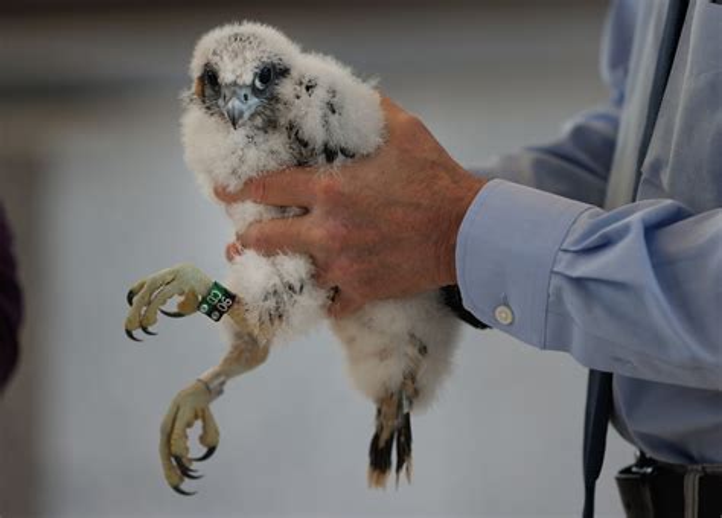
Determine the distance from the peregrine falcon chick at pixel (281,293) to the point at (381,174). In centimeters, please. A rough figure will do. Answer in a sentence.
I'd say 10 cm.
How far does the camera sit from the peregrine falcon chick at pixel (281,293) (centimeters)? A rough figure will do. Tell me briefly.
Estimated at 94 cm.
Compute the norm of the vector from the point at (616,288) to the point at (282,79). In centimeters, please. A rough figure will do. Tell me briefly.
approx 25 cm
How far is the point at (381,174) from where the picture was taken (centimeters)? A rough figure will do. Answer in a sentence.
I'd say 91 cm.
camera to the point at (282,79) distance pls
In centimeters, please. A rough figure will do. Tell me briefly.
Looks like 95 cm.
